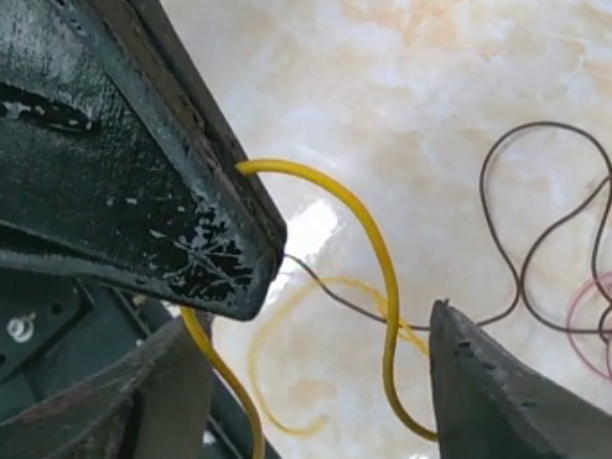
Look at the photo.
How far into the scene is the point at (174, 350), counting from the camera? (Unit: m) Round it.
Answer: ~0.12 m
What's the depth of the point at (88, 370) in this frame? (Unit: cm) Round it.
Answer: ~11 cm
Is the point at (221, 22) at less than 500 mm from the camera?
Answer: Yes
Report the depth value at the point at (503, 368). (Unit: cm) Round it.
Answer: ~12 cm
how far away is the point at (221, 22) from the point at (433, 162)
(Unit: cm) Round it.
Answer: ~16 cm
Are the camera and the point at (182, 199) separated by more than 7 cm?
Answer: Yes
